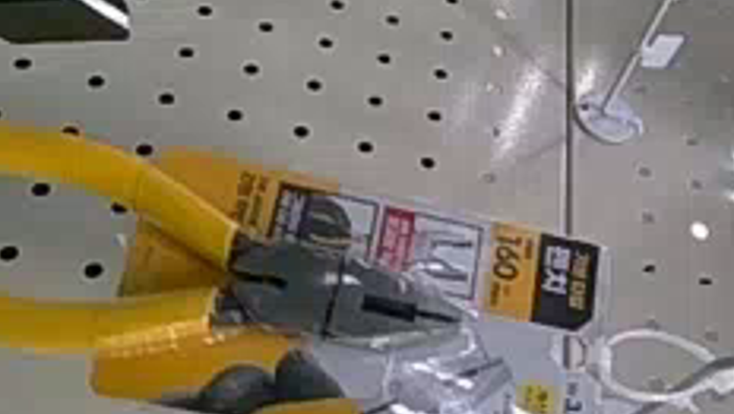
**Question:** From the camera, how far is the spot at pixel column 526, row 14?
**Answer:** Close to 15.3 inches.

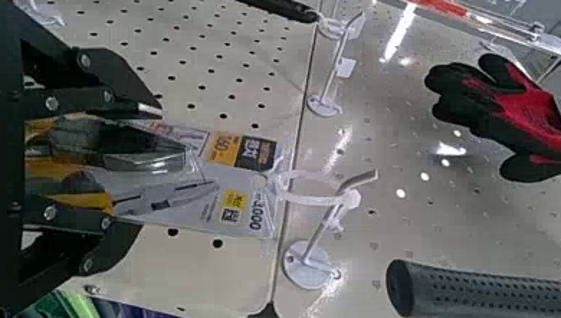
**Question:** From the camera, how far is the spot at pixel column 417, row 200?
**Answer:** Close to 10.6 inches.

